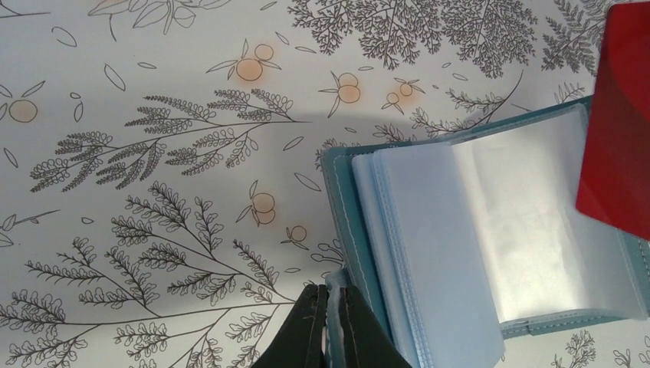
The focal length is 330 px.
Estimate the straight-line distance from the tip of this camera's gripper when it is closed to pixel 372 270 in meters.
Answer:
0.021

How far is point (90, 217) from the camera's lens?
0.423 feet

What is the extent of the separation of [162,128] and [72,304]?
75mm

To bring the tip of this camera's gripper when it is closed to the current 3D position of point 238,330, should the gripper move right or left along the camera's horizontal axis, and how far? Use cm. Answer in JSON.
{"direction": "left", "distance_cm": 3.8}

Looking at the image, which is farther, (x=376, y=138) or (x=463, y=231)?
(x=376, y=138)

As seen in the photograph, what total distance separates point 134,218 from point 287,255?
0.208ft

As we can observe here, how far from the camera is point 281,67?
0.503ft

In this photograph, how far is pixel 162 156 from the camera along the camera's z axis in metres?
0.137

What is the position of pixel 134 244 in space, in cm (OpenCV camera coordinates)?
(-7.7, 2.4, 13.1)

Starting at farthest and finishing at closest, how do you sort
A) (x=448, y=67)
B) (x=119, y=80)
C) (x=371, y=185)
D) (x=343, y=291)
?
(x=448, y=67) > (x=119, y=80) > (x=371, y=185) > (x=343, y=291)

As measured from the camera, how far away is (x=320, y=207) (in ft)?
0.492

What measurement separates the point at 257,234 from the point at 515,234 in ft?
0.377

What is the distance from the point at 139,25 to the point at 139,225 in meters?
0.085

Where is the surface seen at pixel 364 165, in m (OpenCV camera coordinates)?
(0.013, -0.006, 0.113)

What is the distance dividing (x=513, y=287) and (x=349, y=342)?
0.123 metres

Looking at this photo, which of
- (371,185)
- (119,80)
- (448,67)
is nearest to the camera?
(371,185)

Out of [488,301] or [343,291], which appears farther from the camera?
[488,301]

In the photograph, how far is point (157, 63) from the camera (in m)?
0.141

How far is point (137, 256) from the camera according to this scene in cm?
13.1

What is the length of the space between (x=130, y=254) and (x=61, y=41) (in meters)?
0.091

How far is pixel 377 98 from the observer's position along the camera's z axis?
16.3cm

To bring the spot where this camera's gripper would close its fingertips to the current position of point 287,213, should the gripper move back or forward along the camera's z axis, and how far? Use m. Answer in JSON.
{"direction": "forward", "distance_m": 0.051}

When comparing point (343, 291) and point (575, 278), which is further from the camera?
point (575, 278)

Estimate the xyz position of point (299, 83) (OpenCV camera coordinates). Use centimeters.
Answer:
(-1.3, -4.6, 15.4)

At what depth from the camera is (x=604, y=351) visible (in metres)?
0.176

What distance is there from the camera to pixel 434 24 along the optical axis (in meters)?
0.175

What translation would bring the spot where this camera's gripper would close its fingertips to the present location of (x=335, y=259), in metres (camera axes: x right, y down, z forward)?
(0.002, 0.000, 0.054)
